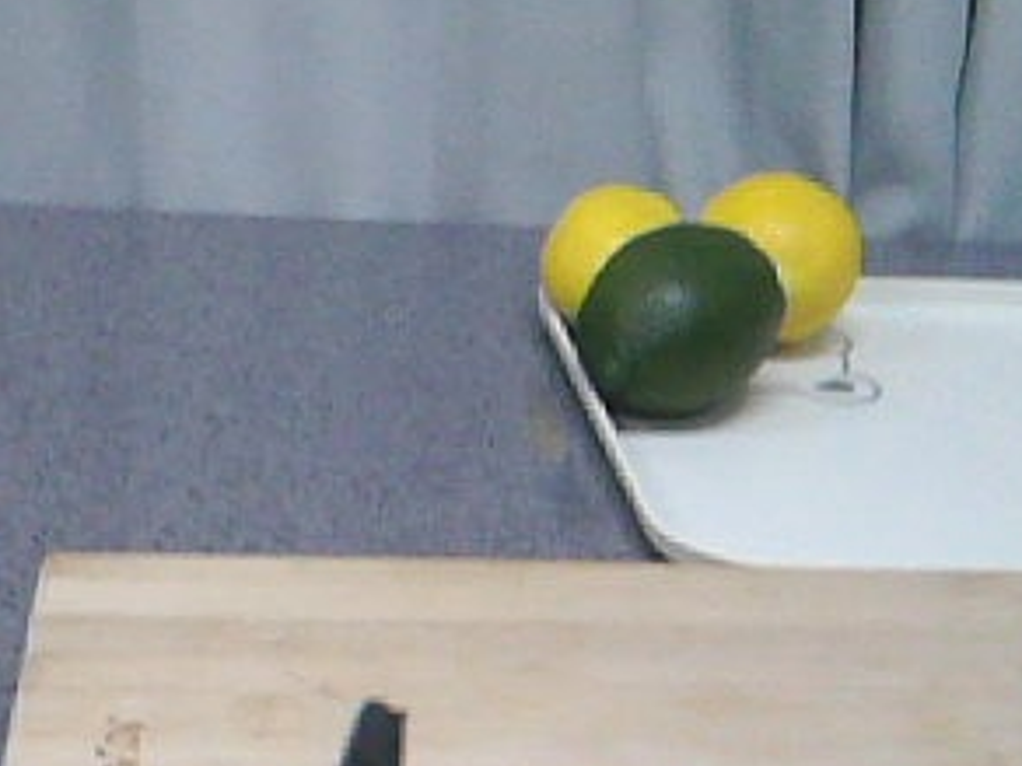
**Question:** How must the lemon seen at (796, 215) translate in the camera frame (left/right, up/down, forward/back) to arrive where the dark green fruit seen at (677, 320) is? Roughly is fine.
**Answer:** Left 6 centimeters, down 5 centimeters, back 7 centimeters

**Question:** Does the dark green fruit seen at (677, 320) exceed the width that fits between gripper fingers opened to 4 centimeters?
**Answer:** Yes

